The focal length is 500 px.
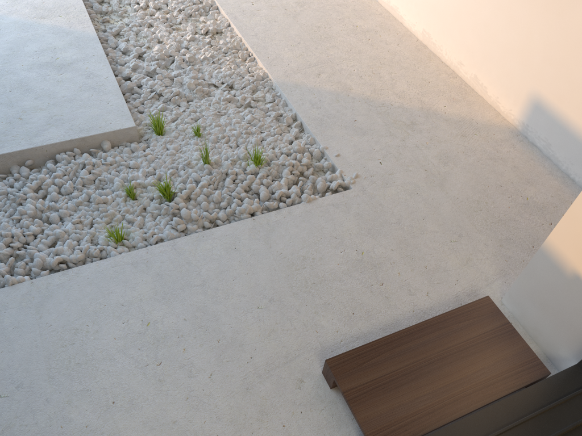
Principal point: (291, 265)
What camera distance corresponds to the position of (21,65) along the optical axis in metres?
2.67

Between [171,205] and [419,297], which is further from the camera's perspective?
[171,205]

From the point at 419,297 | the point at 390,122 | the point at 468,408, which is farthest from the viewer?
the point at 390,122

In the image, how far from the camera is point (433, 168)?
2487 mm

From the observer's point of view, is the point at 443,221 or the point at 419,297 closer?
the point at 419,297

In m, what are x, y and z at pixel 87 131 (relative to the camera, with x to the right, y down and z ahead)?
(-0.97, -0.64, 2.38)

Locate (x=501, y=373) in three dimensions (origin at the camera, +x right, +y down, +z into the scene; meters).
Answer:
(0.72, 0.37, 1.72)

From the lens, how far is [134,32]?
3123 mm

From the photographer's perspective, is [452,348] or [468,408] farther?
[452,348]

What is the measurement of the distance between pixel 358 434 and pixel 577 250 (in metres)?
0.93

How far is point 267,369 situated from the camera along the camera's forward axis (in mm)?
1773

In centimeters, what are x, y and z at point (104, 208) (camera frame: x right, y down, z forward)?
(-82, -25, 220)

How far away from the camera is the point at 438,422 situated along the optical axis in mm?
1595

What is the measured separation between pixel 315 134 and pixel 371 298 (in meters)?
1.03

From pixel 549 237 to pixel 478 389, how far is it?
571 mm

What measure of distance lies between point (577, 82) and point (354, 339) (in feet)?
5.38

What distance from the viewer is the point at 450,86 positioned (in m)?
2.94

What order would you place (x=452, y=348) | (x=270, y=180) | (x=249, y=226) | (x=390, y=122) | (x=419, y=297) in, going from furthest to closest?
(x=390, y=122) > (x=270, y=180) > (x=249, y=226) > (x=419, y=297) > (x=452, y=348)

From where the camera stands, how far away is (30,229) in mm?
2082

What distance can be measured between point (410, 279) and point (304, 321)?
490 mm

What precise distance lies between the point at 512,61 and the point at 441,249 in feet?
3.98

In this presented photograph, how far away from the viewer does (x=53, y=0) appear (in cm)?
310

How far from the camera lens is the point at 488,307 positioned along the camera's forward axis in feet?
6.16
